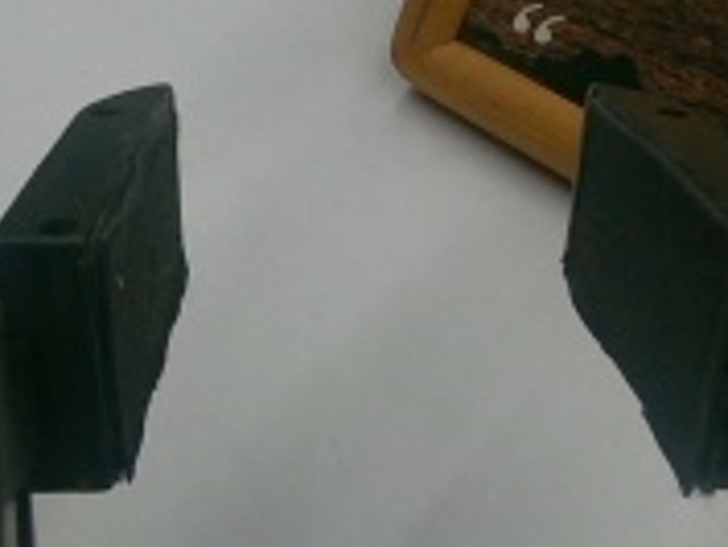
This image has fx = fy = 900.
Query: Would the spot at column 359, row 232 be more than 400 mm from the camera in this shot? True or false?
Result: False
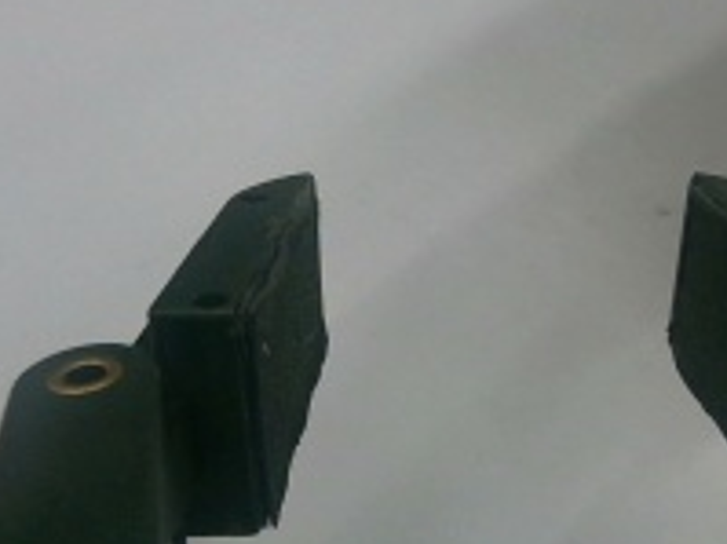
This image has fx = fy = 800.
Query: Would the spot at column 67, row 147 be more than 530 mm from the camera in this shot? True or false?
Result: False
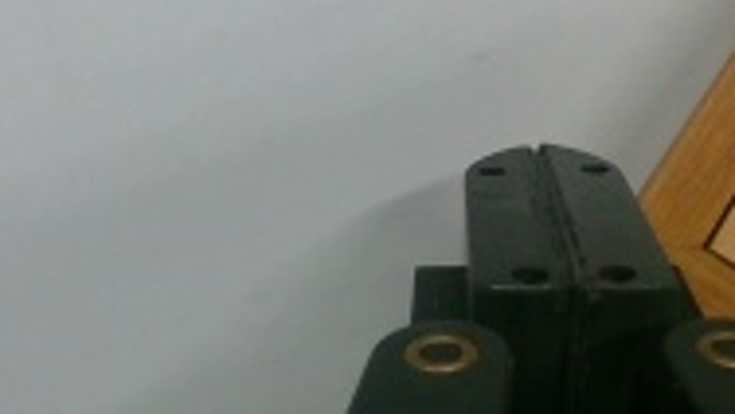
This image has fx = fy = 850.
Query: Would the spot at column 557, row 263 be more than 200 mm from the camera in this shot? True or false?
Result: False
